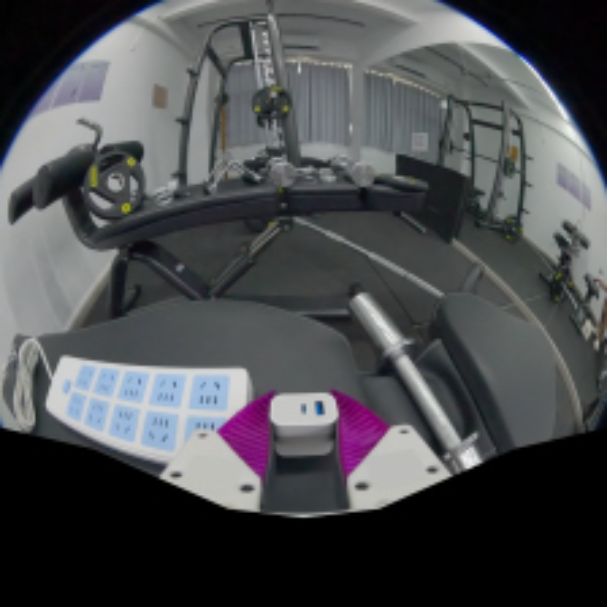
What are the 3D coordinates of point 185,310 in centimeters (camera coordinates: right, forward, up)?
(-15.9, 29.1, -1.0)

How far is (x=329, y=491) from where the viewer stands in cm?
14.8

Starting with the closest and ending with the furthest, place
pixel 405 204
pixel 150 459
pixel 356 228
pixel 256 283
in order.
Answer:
1. pixel 150 459
2. pixel 405 204
3. pixel 256 283
4. pixel 356 228

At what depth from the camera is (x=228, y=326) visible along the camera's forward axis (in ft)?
0.899

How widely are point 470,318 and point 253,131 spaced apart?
429.6 cm

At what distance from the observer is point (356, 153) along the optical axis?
142.40 inches

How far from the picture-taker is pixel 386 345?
0.314 meters

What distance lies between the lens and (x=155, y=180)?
2010 mm

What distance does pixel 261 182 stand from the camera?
648mm

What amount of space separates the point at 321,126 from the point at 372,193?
3.866m

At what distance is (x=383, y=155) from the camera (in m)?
3.730

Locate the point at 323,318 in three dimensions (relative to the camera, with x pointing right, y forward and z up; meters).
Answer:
(0.085, 1.012, -0.067)

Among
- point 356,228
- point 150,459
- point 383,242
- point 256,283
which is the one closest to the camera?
point 150,459

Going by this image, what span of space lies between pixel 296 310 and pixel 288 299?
89 millimetres

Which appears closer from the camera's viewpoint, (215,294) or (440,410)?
(440,410)

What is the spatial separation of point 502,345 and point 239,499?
1.260 ft

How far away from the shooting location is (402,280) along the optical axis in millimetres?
1338

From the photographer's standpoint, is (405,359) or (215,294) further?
(215,294)

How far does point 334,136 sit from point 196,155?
240.6 cm

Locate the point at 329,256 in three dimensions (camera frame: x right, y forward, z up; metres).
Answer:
(0.167, 1.540, 0.307)

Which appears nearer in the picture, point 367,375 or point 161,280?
point 367,375

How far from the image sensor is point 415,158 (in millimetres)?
2017

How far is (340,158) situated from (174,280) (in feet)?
2.542
